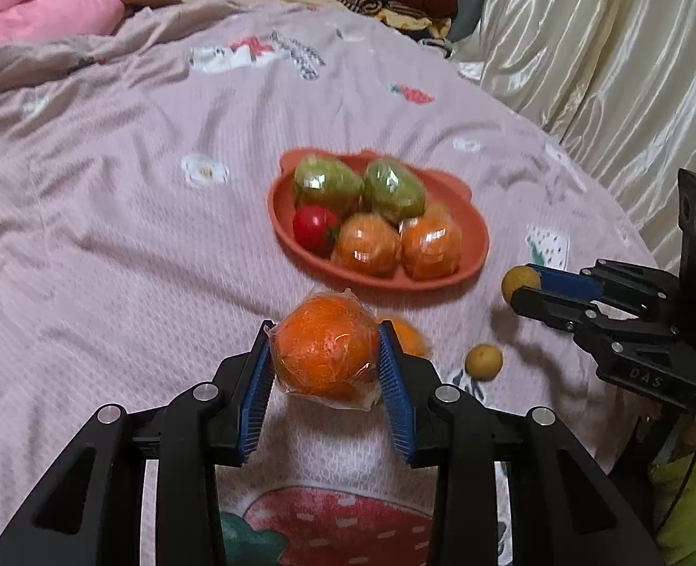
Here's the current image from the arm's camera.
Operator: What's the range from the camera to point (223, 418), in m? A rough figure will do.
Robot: Roughly 0.07 m from the viewpoint.
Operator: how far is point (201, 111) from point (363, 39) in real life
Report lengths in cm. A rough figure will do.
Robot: approx 48 cm
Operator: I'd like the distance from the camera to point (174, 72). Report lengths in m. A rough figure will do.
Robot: 0.28 m.
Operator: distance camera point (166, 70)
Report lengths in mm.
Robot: The depth is 281 mm.
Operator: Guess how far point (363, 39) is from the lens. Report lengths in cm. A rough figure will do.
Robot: Around 54 cm.
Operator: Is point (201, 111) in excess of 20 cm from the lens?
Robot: yes
